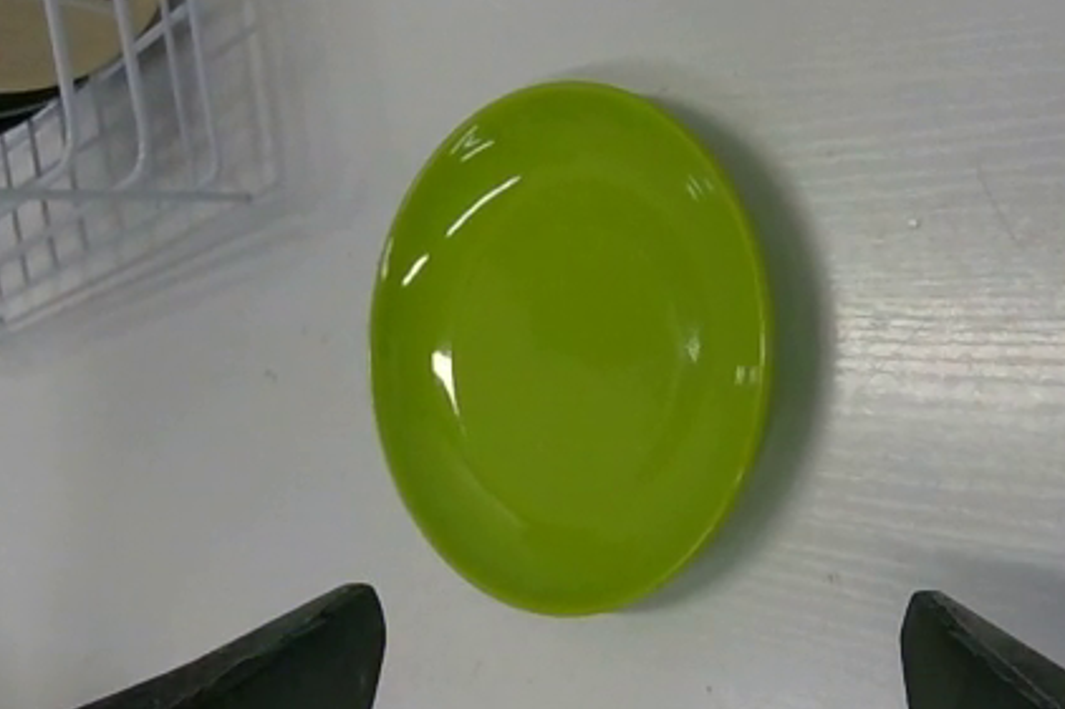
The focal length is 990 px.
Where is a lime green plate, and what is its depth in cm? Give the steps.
Pixel: (571, 309)
Edges: (570, 84), (570, 611)
Span in the image = 611 − 84 = 527 px
Physical span ≈ 14.8 cm
Distance from the camera = focal length × physical span ÷ span in the image = 990 × 14.8 ÷ 527 = 27.8 cm
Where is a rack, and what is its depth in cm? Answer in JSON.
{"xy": [56, 220], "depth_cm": 48.1}
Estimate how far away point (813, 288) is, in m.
0.254
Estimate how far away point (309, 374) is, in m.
0.374
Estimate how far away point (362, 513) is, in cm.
36.2
